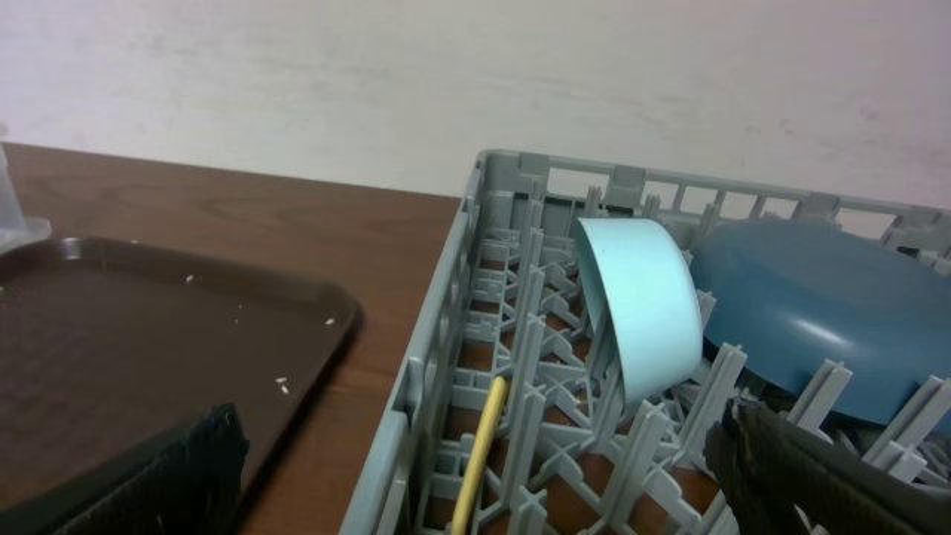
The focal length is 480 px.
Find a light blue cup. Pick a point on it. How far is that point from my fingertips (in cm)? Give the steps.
Where the fingertips would meet: pixel (469, 442), depth ~ 9.5 cm
Light blue cup: pixel (635, 274), depth ~ 25.1 cm
Ahead = object depth - fingertip depth = 25.1 - 9.5 = 15.6 cm
Right of the fingertips ~ 8.6 cm
Down from the fingertips ~ -3.0 cm
Distance = sqrt(ahead**2 + right**2 + down**2) = sqrt(15.6**2 + 8.6**2 + (-3.0)**2) = 18.1 cm
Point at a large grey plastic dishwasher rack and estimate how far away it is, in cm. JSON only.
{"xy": [507, 268], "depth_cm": 45.5}
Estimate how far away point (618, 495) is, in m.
0.236
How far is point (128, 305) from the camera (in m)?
0.373
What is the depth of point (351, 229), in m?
0.520
